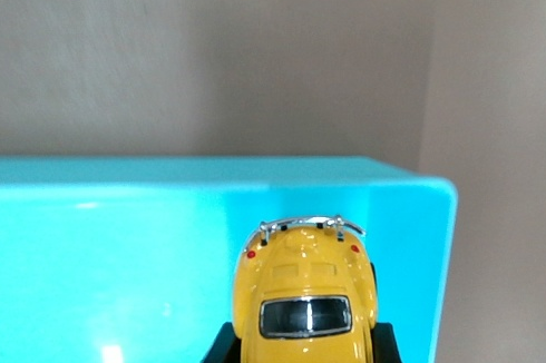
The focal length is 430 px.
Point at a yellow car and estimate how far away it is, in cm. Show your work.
Location: (303, 287)
Edge pixels: (234, 330), (370, 330)
Span in the image = 370 - 234 = 136 px
Actual span ~ 4.4 cm
Depth = focal length * actual span / span in the image = 430 * 4.4 / 136 = 13.9 cm
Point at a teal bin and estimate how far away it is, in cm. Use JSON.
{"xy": [105, 257], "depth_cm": 28.0}
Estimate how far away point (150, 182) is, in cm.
19.3
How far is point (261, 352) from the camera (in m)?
0.13
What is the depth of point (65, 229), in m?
0.27
